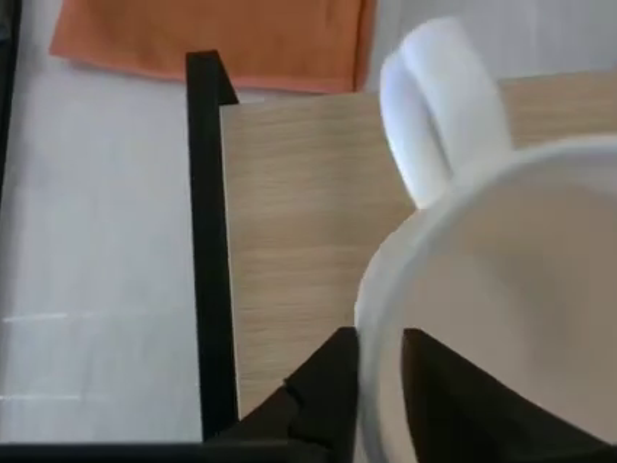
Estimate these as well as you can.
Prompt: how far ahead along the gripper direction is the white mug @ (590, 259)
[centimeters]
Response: 3.0 centimeters

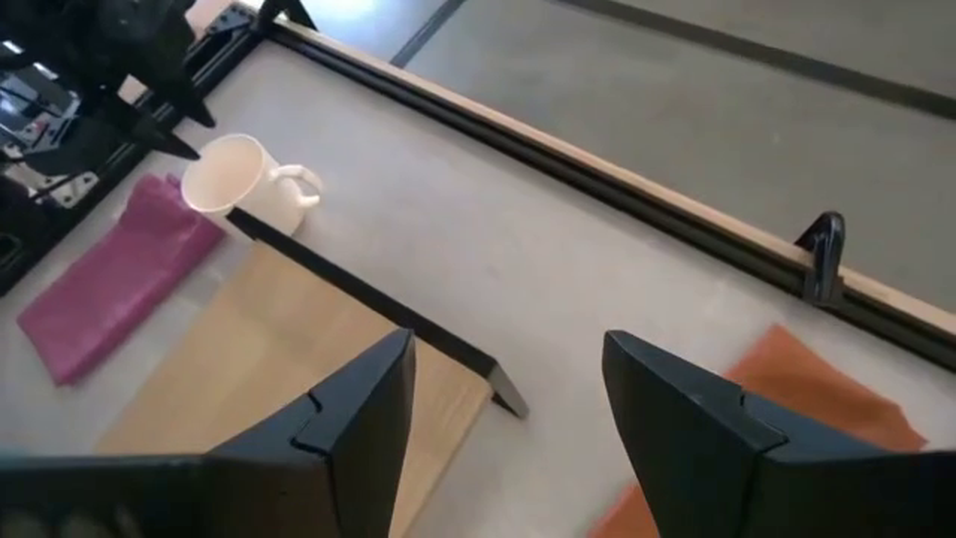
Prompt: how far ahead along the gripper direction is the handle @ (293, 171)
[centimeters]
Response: 38.2 centimeters

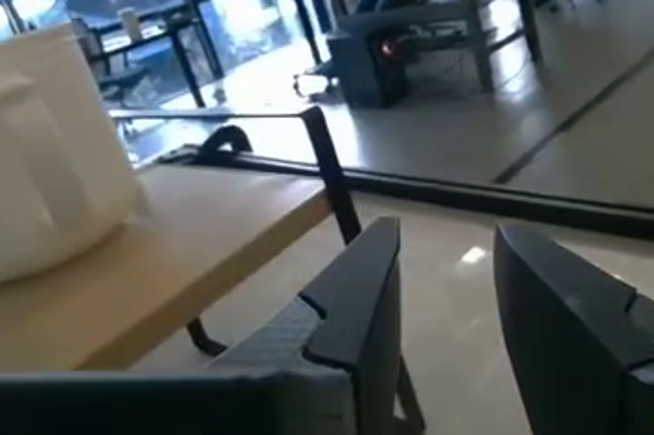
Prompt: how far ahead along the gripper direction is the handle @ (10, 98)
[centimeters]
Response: 8.8 centimeters

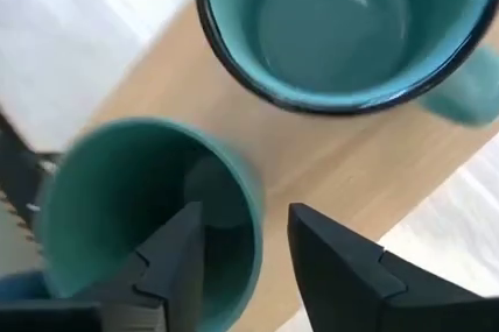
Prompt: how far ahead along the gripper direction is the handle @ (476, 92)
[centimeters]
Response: 4.8 centimeters

